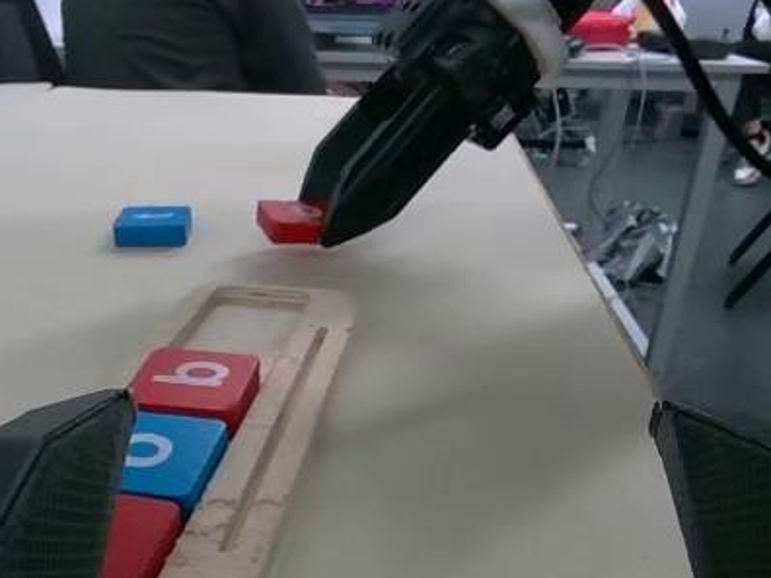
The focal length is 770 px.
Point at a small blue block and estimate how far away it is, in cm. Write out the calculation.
Location: (139, 224)
Edges: (113, 226), (189, 226)
Apparent size = 189 − 113 = 76 px
Actual size ≈ 3.0 cm
Depth = focal length × actual size / apparent size = 770 × 3.0 / 76 = 30.4 cm
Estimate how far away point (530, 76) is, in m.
0.244
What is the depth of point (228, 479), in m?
0.155
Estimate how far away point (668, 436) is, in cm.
9.3
